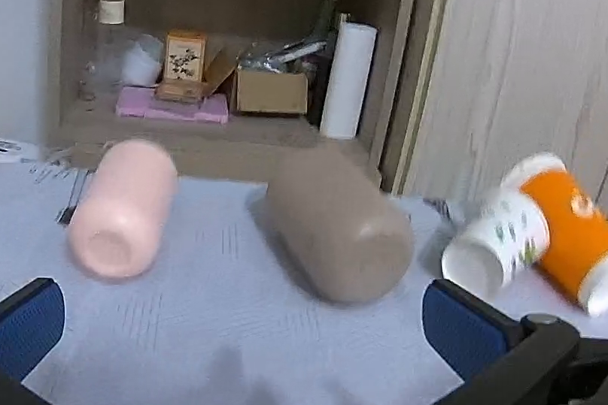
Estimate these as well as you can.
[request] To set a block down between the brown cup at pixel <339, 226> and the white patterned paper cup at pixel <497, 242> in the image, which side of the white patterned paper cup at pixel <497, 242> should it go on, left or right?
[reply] left
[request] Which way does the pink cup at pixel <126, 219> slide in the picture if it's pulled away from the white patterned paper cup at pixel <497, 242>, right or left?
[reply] left
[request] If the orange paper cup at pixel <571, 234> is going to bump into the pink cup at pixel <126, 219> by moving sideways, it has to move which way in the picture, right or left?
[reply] left
